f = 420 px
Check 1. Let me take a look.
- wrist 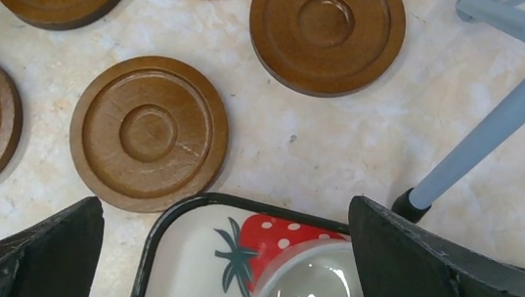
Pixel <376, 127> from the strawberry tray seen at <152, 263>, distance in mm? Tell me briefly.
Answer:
I get 177 mm.
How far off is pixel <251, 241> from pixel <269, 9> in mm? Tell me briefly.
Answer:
My estimate is 163 mm.
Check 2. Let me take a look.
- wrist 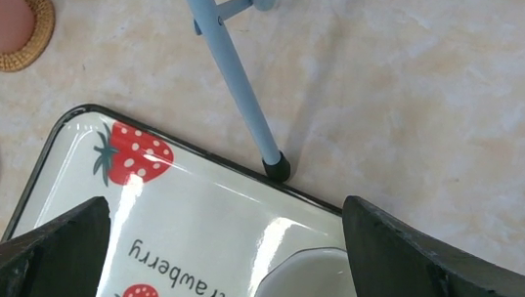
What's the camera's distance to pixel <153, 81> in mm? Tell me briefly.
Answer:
395 mm.
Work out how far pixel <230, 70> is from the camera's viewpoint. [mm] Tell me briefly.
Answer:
Around 243 mm.
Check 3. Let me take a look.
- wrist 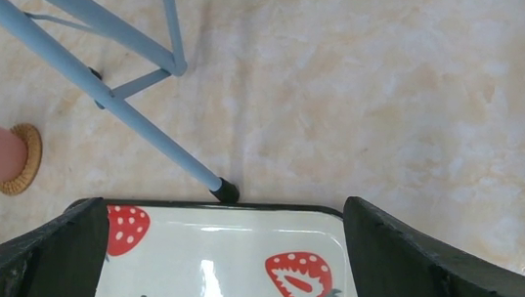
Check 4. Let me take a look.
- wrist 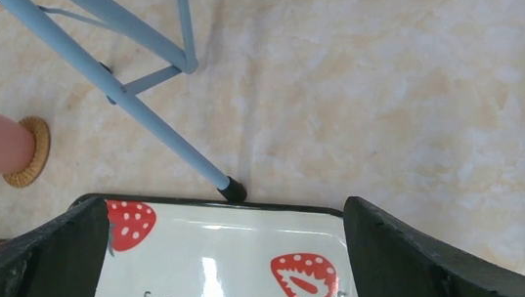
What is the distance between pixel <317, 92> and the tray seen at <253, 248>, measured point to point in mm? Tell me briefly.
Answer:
About 153 mm.
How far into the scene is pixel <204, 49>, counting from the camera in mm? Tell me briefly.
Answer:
460 mm or so.
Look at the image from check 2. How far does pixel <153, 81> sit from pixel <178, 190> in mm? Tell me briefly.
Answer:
The distance is about 109 mm.
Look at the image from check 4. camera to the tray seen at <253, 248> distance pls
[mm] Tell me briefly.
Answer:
379 mm.
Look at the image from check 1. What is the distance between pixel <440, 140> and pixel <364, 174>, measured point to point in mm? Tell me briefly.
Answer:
Estimated: 58 mm.
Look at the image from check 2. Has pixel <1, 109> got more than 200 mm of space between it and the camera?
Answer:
yes
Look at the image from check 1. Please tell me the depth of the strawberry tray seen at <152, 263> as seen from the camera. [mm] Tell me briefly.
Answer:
Somewhere near 270 mm.
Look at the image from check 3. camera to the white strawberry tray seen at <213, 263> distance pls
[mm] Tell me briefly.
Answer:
391 mm, roughly.
